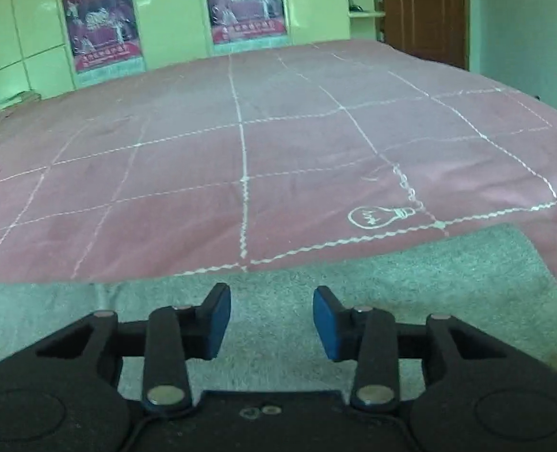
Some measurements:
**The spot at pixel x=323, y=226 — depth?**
Roughly 237 millimeters

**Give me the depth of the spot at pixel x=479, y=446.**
Roughly 41 millimeters

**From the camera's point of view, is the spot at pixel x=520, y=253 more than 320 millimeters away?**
No

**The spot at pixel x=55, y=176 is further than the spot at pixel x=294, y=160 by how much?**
Roughly 59 millimeters

